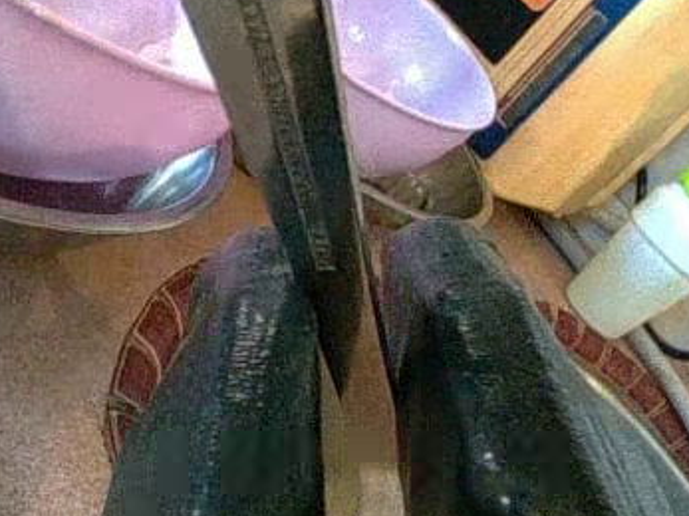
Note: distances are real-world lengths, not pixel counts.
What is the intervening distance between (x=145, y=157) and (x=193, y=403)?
5.13 inches

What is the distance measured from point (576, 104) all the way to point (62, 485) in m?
0.305

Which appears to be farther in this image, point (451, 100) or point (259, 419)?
point (451, 100)

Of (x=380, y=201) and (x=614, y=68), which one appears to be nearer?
(x=380, y=201)

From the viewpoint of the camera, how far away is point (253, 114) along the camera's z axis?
0.207 ft

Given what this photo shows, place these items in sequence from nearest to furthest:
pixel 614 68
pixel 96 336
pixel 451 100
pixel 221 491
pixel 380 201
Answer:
pixel 221 491, pixel 96 336, pixel 380 201, pixel 451 100, pixel 614 68

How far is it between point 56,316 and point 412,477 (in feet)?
0.436

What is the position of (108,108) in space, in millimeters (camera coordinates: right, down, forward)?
(-49, -31, 161)

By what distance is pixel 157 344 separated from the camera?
20.8cm

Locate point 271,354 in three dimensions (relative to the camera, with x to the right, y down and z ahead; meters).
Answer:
(-0.006, 0.008, 0.070)

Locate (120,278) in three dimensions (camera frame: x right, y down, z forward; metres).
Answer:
(-0.060, 0.005, 0.211)

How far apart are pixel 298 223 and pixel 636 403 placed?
39.2 centimetres

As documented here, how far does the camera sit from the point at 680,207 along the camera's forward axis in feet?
1.300

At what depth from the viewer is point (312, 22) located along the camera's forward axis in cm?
5.8

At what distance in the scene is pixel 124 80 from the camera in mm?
155

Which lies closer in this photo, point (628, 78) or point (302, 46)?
point (302, 46)

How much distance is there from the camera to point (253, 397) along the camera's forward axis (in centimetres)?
6.5

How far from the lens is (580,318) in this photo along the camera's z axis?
42.9 cm

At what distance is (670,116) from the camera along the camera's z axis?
17.19 inches

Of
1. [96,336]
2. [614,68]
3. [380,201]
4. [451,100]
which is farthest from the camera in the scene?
[614,68]

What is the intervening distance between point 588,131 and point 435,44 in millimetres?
99

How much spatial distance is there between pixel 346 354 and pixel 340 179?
28 millimetres

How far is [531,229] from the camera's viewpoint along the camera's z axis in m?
0.478
